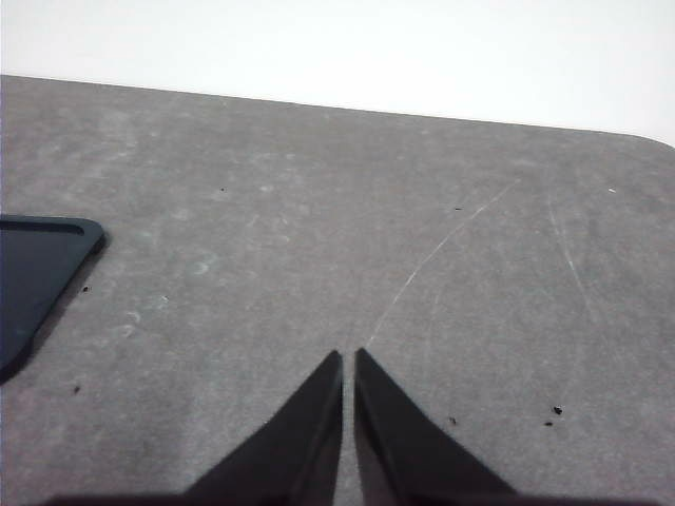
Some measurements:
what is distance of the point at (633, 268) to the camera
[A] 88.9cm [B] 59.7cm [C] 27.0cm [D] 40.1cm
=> [D] 40.1cm
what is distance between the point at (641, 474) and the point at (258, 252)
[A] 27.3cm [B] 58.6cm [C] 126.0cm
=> [A] 27.3cm
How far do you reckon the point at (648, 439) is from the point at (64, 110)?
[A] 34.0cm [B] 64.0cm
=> [B] 64.0cm
